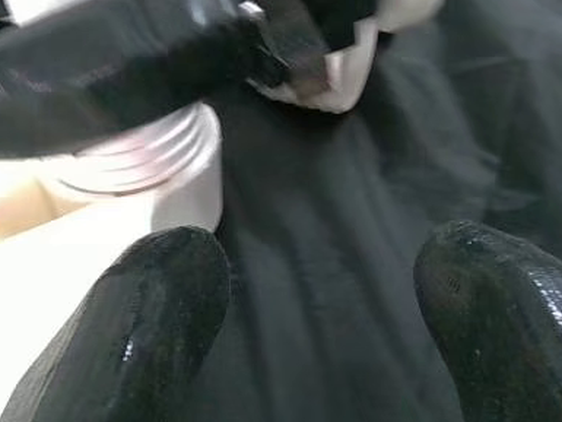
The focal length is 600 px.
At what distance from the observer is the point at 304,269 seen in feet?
0.640

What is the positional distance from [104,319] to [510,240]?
2.11 inches

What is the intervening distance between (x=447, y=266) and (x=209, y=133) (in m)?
0.089

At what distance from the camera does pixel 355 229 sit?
20.7cm

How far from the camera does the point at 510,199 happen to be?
0.219 m

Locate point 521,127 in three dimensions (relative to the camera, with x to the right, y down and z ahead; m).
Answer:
(0.094, -0.032, 0.233)

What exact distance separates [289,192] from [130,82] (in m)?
0.110

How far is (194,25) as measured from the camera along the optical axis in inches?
4.39

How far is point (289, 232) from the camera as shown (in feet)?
0.669

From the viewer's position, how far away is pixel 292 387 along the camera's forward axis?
16.9 centimetres

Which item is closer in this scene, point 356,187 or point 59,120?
point 59,120

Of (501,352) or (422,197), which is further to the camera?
(422,197)

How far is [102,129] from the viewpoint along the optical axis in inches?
4.60

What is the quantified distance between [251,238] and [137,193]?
5.9cm

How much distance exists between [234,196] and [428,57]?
11.2 cm

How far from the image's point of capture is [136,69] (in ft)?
0.365

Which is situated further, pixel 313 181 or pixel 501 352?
pixel 313 181

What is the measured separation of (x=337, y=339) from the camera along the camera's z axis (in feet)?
0.589

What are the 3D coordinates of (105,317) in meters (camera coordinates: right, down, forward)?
(-0.020, 0.012, 0.066)

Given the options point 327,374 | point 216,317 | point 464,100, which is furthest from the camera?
point 464,100

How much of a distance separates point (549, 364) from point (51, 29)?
0.319ft

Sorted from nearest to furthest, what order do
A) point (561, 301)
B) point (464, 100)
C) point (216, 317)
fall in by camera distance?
point (561, 301) < point (216, 317) < point (464, 100)

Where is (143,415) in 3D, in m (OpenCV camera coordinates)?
(-0.014, 0.021, 0.061)
